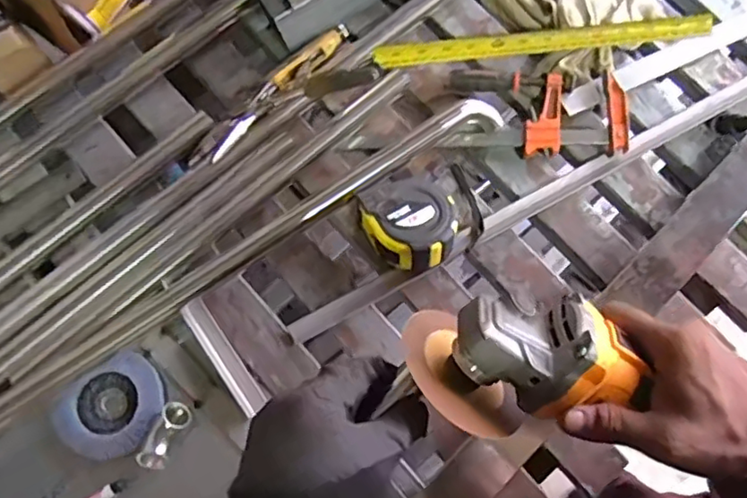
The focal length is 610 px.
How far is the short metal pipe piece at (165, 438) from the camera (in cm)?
54.3
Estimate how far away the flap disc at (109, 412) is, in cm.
55.7
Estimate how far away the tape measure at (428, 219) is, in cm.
58.6
